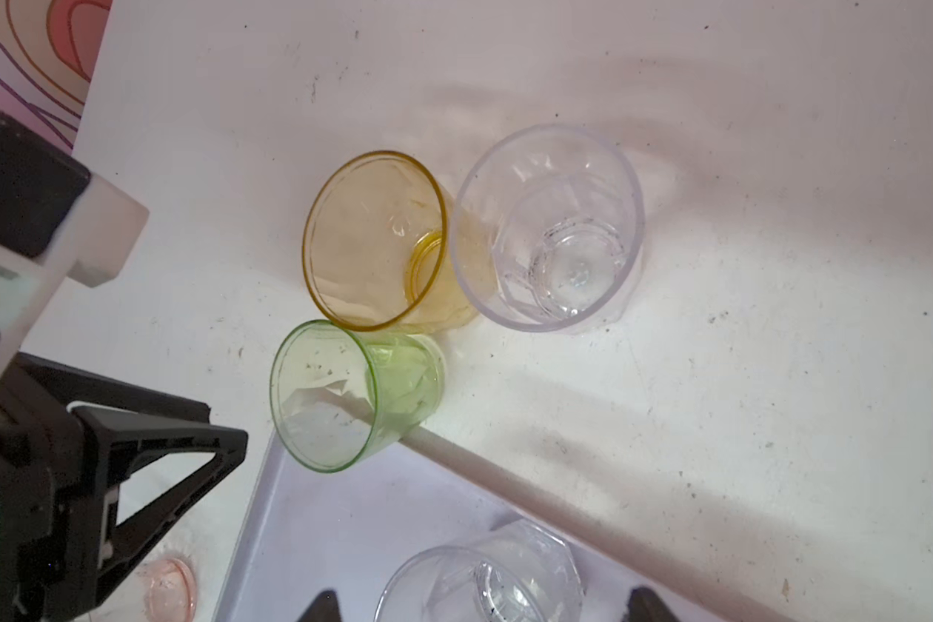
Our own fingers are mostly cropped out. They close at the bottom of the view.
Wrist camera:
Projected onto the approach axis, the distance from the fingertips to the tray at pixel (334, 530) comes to 18.2 centimetres.
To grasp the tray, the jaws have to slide left.
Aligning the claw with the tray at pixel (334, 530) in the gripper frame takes 10.1 centimetres to the left and 17.2 centimetres down.
